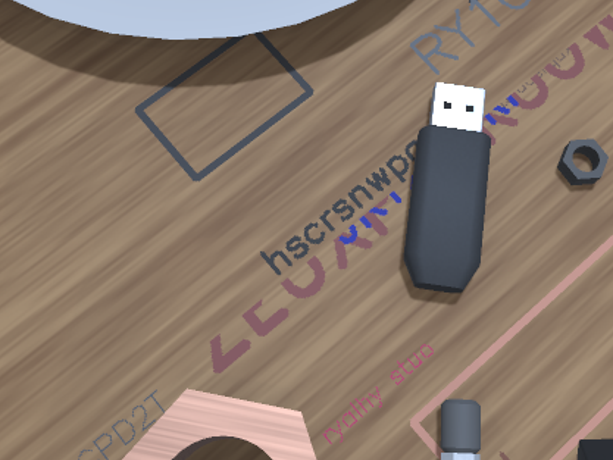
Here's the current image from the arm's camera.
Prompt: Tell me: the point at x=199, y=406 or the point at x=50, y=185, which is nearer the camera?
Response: the point at x=199, y=406

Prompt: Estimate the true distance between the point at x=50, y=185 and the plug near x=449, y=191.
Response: approximately 3.6 in

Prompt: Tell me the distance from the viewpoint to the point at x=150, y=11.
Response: approximately 7.4 in

